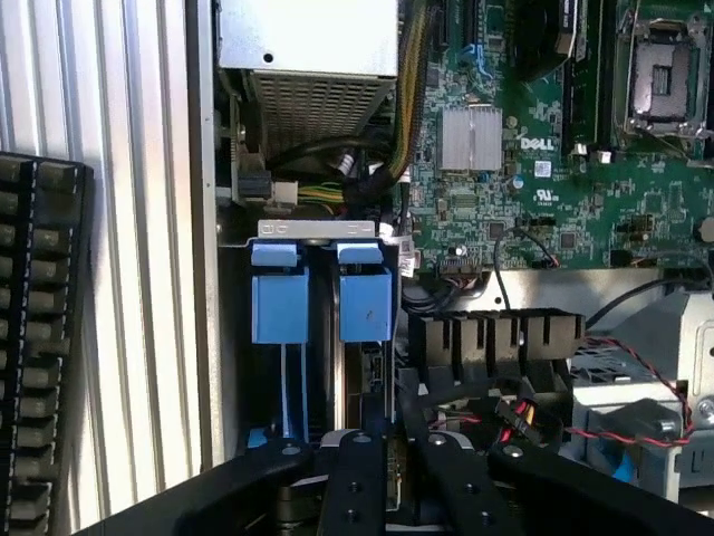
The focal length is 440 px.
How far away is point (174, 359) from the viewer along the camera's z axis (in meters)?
0.32

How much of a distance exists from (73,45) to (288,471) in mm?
328

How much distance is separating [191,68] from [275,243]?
0.215 ft

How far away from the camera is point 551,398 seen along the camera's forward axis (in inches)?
10.00

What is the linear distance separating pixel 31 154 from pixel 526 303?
1.223 feet

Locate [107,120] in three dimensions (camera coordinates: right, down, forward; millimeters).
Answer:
(-171, -105, 299)

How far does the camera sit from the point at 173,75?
302mm

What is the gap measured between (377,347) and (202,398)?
7.1 cm

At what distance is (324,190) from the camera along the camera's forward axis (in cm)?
23.1

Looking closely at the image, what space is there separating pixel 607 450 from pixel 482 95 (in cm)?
24.0

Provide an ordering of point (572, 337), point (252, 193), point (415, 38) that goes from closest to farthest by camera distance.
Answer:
point (252, 193)
point (415, 38)
point (572, 337)

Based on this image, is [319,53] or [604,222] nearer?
[319,53]

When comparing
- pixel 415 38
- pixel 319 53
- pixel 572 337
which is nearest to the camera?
pixel 319 53

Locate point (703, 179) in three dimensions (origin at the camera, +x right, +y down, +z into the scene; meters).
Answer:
(0.278, -0.075, 0.348)

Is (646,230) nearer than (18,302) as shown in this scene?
No

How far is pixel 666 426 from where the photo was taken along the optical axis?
0.20m

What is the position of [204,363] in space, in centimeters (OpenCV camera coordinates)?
(-5.3, 3.1, 15.2)

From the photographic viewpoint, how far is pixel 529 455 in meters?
0.10

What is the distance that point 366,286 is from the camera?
17.2 cm

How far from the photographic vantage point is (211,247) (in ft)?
0.49

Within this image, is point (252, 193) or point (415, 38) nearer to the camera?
point (252, 193)

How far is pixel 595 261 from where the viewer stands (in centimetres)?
34.0

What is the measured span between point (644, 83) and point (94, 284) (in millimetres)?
432
